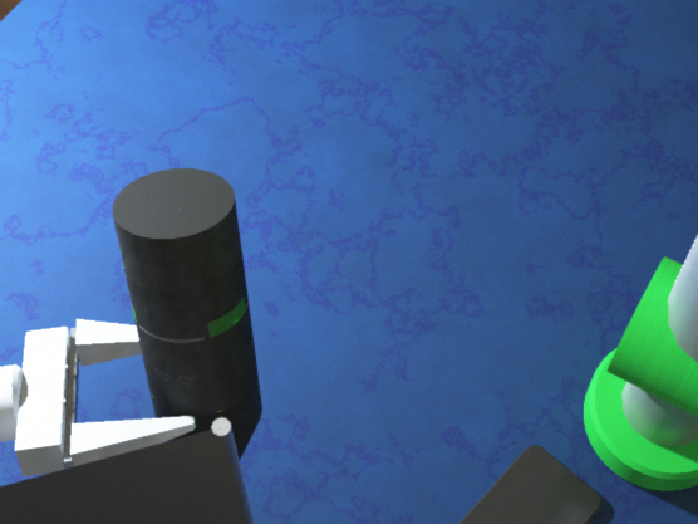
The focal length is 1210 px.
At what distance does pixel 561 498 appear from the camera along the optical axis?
3.171 feet

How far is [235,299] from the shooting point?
78.7cm

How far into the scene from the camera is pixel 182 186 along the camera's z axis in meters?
0.78

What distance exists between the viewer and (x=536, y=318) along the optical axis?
1.05 meters

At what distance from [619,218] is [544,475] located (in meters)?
0.27

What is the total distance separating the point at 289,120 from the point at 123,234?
43.9 cm

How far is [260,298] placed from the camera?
106.6 cm

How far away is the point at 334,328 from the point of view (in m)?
1.05

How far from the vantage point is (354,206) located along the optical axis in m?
1.11

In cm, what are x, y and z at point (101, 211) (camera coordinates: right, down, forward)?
(-22.5, -4.6, 111.1)

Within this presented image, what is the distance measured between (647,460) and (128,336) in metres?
0.41

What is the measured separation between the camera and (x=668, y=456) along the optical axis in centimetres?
95.5

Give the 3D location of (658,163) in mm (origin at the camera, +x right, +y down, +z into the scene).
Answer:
(292, -93, 1135)

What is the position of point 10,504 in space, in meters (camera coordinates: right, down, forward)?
(-0.199, 0.142, 0.720)

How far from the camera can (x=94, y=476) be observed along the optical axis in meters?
0.73
